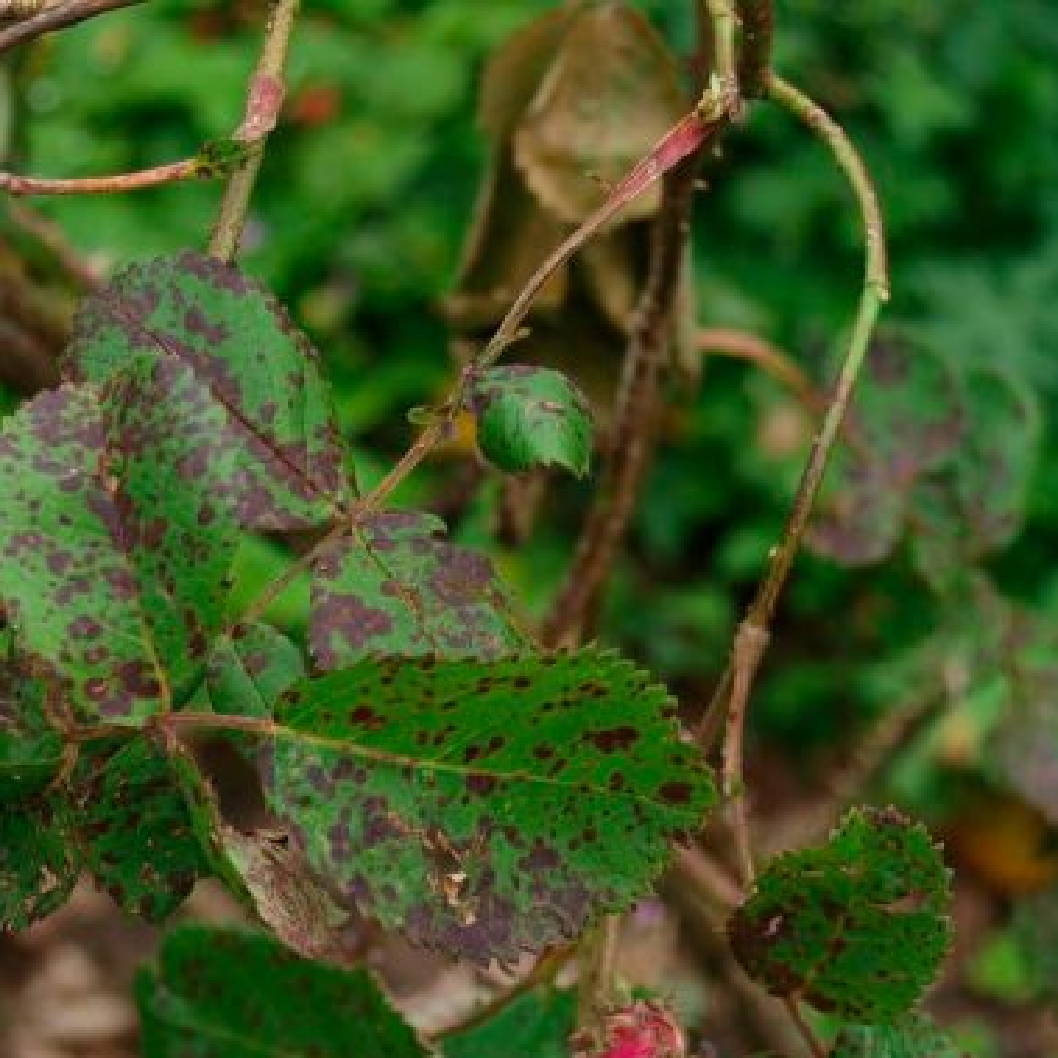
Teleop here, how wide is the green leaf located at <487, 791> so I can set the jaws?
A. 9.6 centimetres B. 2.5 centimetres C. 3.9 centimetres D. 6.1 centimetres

C. 3.9 centimetres

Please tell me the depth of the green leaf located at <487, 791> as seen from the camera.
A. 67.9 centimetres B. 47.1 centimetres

B. 47.1 centimetres

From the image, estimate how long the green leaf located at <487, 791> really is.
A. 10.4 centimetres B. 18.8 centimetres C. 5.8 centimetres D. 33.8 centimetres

C. 5.8 centimetres

